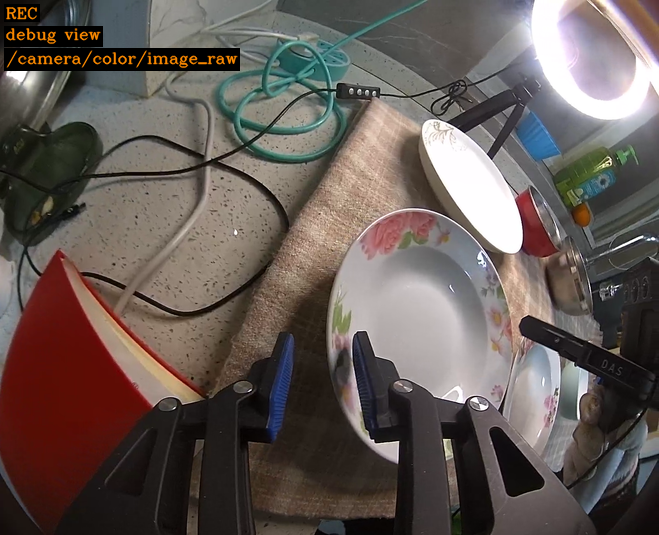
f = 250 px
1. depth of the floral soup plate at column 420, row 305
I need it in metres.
approx. 0.184 meters
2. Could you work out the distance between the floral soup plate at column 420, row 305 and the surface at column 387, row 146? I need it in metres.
approx. 0.157 meters
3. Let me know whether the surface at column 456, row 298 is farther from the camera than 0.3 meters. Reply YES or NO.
NO
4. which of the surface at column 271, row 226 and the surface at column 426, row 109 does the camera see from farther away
the surface at column 426, row 109
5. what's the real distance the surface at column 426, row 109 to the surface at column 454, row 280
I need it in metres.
approx. 0.371 meters
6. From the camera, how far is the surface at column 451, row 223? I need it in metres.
approx. 0.181 meters
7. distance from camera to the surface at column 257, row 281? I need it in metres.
approx. 0.174 meters
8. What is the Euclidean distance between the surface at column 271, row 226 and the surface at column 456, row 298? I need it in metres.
approx. 0.164 meters
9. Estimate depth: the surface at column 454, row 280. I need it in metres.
approx. 0.194 meters
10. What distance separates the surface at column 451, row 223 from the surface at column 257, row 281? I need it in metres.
approx. 0.155 meters
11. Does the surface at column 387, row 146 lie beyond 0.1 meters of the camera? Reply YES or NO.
YES
